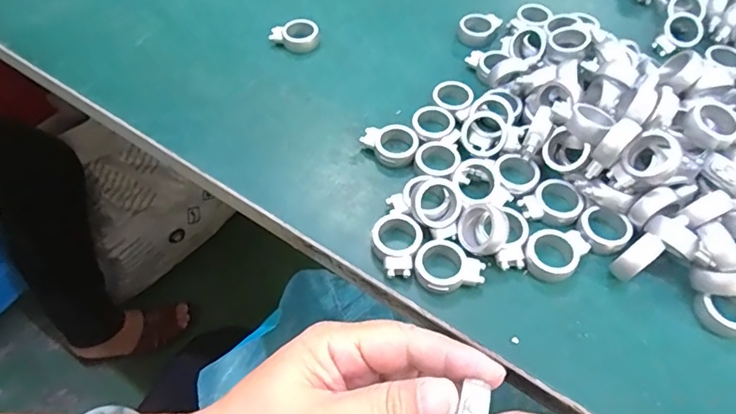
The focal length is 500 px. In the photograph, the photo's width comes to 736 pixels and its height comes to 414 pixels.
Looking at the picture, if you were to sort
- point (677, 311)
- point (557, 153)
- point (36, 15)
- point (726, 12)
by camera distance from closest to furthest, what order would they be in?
point (677, 311) → point (557, 153) → point (726, 12) → point (36, 15)

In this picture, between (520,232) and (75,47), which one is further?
(75,47)

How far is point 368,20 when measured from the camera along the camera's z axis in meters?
0.381

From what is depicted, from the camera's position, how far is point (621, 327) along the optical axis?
0.238 metres

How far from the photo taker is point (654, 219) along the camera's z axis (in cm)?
24.8

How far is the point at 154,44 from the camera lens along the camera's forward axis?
1.197ft

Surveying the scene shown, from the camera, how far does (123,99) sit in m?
0.328

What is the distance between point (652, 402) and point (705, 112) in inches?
5.97

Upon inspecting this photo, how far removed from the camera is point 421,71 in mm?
347

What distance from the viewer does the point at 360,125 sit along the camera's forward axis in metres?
0.315

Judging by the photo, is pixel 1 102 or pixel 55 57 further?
pixel 1 102

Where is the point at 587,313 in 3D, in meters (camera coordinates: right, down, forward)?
(0.106, 0.051, 0.242)

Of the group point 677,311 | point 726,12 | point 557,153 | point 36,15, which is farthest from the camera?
point 36,15

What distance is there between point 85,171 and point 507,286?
73.5 cm

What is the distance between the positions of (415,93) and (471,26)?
0.077 metres

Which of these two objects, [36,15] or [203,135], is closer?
[203,135]

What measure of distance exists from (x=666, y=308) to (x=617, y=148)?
81 millimetres

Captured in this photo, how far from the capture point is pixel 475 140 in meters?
0.297

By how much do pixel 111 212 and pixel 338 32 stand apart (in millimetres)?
633

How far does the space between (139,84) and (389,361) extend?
0.825ft

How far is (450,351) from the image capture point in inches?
7.91

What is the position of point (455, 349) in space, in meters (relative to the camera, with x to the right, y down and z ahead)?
(0.035, 0.057, 0.201)

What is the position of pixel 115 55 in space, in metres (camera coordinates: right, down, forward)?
(-0.178, -0.106, 0.354)
